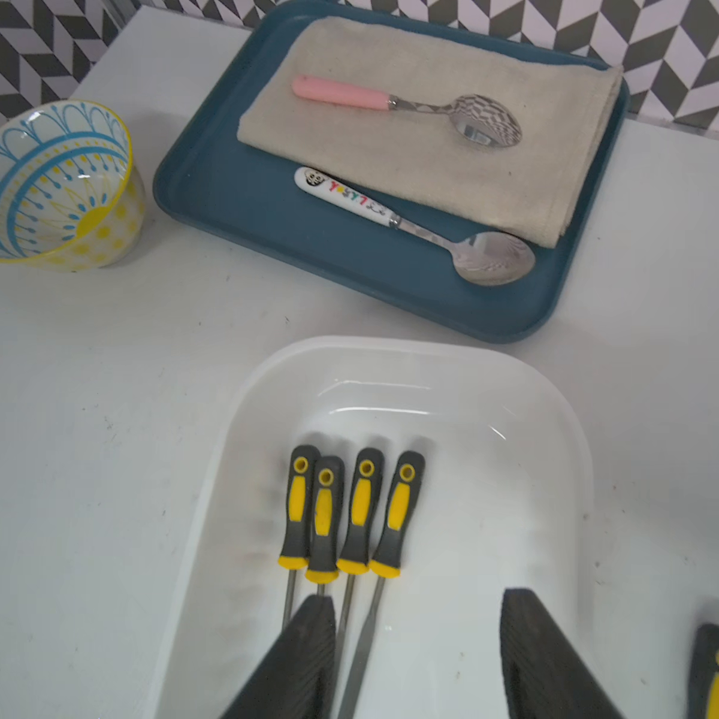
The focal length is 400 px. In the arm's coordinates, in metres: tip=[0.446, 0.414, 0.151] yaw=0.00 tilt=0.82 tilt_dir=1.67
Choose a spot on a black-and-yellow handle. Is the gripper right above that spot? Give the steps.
Black-and-yellow handle: pixel (408, 470)
Going straight down, the gripper lands at: (419, 564)
Gap right in the picture ≈ -0.005 m
Gap up in the picture ≈ 0.046 m
Picture right, in the arm's axes = (cos(yaw), sin(yaw)) = (cos(0.00), sin(0.00)) = (1.000, 0.000)
Picture up, in the arm's axes = (-sin(yaw), cos(yaw)) = (0.000, 1.000)
Move = gap right × picture right + gap up × picture up = -0.005 × (1.000, 0.000) + 0.046 × (0.000, 1.000) = (-0.005, 0.046) m
Goal = tip + move = (0.446, 0.414) + (-0.005, 0.046) = (0.441, 0.460) m
Length of the move = √((-0.005)² + 0.046²) = 0.046 m
Lined up (within 0.02 m)? 0.046 ≥ 0.02, so no
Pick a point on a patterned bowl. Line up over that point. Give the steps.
Patterned bowl: pixel (48, 205)
Going straight down, the gripper lands at: (419, 564)
Gap right in the picture ≈ -0.295 m
Gap up in the picture ≈ 0.245 m
Picture right, in the arm's axes = (cos(yaw), sin(yaw)) = (cos(0.00), sin(0.00)) = (1.000, 0.000)
Picture up, in the arm's axes = (-sin(yaw), cos(yaw)) = (0.000, 1.000)
Move = gap right × picture right + gap up × picture up = -0.295 × (1.000, 0.000) + 0.245 × (0.000, 1.000) = (-0.295, 0.245) m
Goal = tip + move = (0.446, 0.414) + (-0.295, 0.245) = (0.151, 0.659) m
Length of the move = √((-0.295)² + 0.245²) = 0.383 m
Lined up to begin with (within 0.02 m)? 0.383 ≥ 0.02, so no
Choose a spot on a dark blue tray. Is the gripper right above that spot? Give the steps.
Dark blue tray: pixel (224, 188)
Going straight down, the gripper lands at: (419, 564)
Gap right in the picture ≈ -0.147 m
Gap up in the picture ≈ 0.251 m
Picture right, in the arm's axes = (cos(yaw), sin(yaw)) = (cos(0.00), sin(0.00)) = (1.000, 0.000)
Picture up, in the arm's axes = (-sin(yaw), cos(yaw)) = (0.000, 1.000)
Move = gap right × picture right + gap up × picture up = -0.147 × (1.000, 0.000) + 0.251 × (0.000, 1.000) = (-0.147, 0.251) m
Goal = tip + move = (0.446, 0.414) + (-0.147, 0.251) = (0.299, 0.665) m
Length of the move = √((-0.147)² + 0.251²) = 0.291 m
Lined up (within 0.02 m)? 0.291 ≥ 0.02, so no
